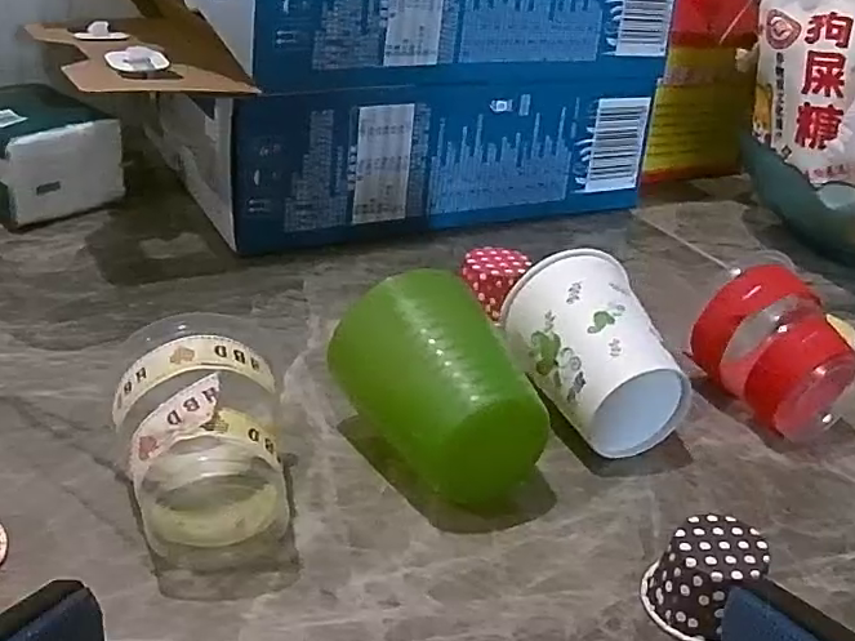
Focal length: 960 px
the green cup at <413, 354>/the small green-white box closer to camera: the green cup
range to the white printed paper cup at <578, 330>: 409 mm
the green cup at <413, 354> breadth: 60 mm
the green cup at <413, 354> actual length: 100 mm
